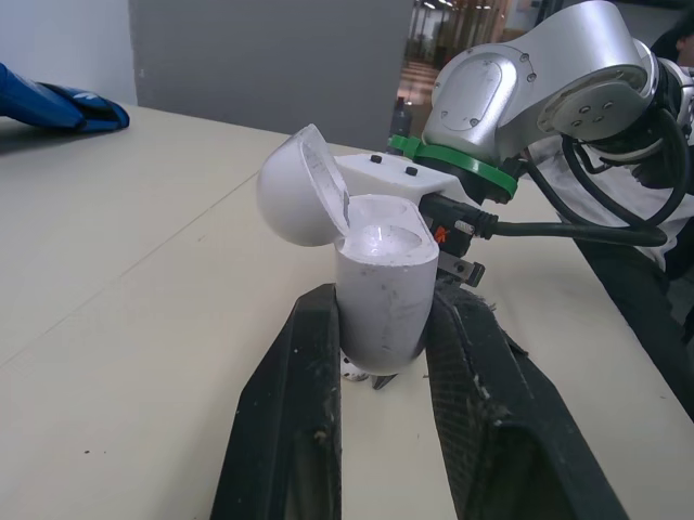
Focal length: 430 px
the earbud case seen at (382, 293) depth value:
8 cm
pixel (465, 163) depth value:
22 cm
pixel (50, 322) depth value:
25 cm
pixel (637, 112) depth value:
24 cm
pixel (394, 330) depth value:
8 cm
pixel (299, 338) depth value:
7 cm
